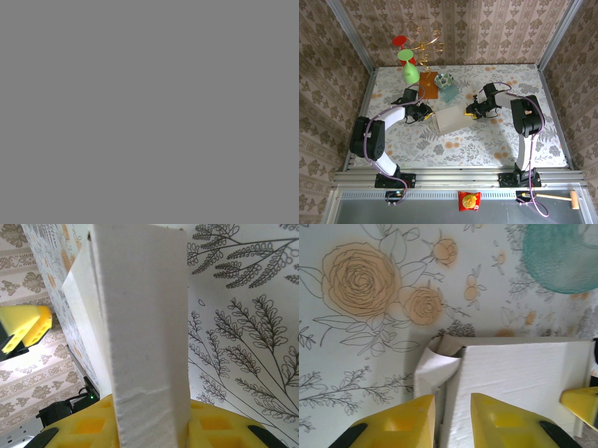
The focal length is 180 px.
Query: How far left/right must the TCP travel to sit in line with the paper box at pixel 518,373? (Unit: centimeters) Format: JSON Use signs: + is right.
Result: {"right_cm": 6.0}
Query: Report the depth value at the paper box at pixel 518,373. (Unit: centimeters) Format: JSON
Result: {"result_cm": 16.6}
